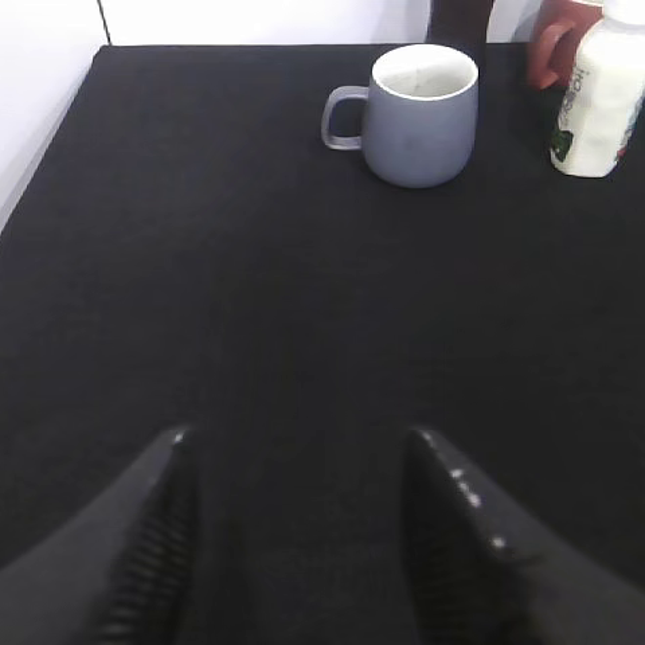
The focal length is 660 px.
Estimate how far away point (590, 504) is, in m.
0.346
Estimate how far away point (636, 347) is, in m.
0.411
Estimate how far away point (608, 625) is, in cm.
6.5
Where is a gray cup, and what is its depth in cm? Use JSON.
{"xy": [436, 148], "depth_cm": 49.6}
